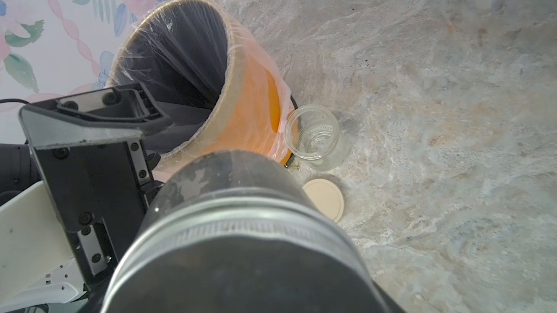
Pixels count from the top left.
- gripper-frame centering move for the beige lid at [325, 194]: right by 13.8 cm; down by 19.6 cm
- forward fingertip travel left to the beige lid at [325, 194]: 31.3 cm
